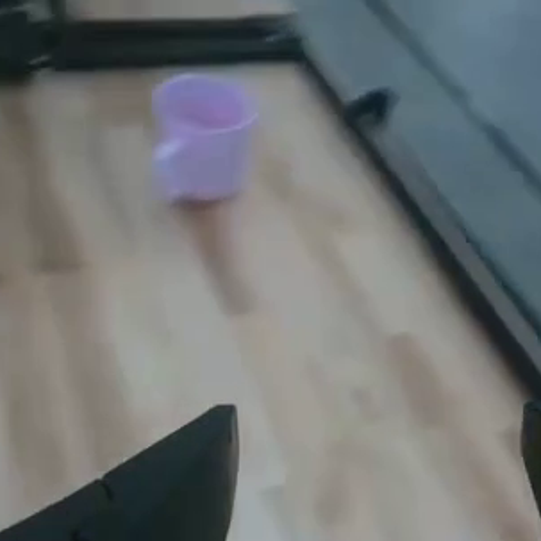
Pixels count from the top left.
What's your best estimate of how long the lilac mug located at (x=209, y=168) is, in mm? Just the number. -> 113
Jaw opening for the lilac mug located at (x=209, y=168), in mm? Just the number. -> 76
I'd like the distance from the camera to the lilac mug located at (x=209, y=168). In mm, please. Just the number. -> 526
